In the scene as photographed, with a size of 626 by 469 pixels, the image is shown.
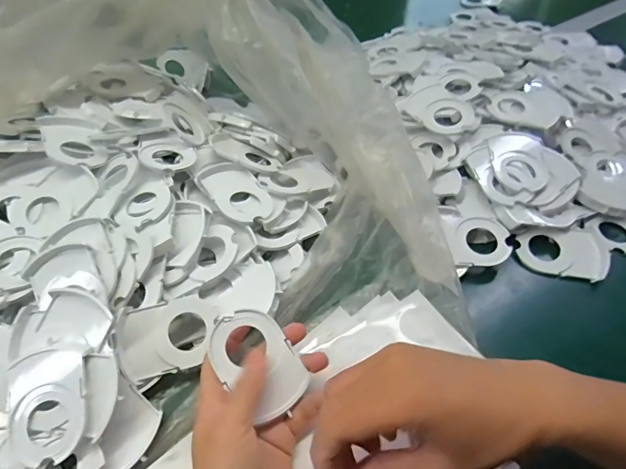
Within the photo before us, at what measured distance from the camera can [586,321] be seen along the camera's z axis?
37.4cm

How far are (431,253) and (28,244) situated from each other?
350 mm

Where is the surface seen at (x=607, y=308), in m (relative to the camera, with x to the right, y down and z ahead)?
(0.264, 0.067, 0.383)

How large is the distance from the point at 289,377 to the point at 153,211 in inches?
7.45

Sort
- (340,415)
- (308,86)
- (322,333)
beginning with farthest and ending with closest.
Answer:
(308,86) → (322,333) → (340,415)

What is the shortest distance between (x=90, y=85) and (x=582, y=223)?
0.56m

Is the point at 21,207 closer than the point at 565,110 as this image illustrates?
Yes

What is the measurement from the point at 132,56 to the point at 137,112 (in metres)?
0.11

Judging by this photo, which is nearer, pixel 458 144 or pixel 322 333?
pixel 322 333

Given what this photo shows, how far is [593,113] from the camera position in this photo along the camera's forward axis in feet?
1.67

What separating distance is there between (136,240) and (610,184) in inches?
18.72

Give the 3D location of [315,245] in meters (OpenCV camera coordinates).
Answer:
(0.002, 0.010, 0.399)

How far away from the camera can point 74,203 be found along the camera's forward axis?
376 millimetres

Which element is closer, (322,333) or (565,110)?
(322,333)

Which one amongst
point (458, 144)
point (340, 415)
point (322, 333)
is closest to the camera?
point (340, 415)

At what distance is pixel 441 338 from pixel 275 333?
0.468 ft

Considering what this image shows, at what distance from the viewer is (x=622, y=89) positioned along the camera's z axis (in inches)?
21.22

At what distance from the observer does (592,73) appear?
1.825 feet

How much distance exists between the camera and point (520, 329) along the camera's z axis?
1.189ft

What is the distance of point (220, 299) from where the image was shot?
0.35 metres

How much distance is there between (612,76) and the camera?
0.55 m

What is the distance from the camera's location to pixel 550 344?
1.170 ft

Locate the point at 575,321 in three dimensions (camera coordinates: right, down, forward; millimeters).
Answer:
(230, 77, 372)
